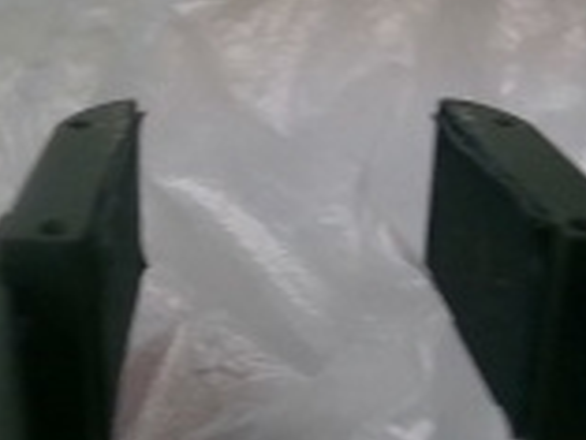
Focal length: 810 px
Q1. Quick one: depth of the point at <457, 173> in cm? Format: JSON
A1. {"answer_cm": 10.3}

Q2. Give the depth of the point at <87, 165> relative to the camera. I need it in cm. Format: JSON
A2. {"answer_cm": 9.1}

Q3. Report the depth value at the point at <39, 247>. I need it in cm. Format: JSON
A3. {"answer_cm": 7.5}

Q4. what depth is the point at <561, 415> at
I need it in cm. Format: JSON
A4. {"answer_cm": 8.6}

Q5. From where this photo was taken, how far away is the point at <13, 251> in cm? Format: JSON
A5. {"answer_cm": 7.5}

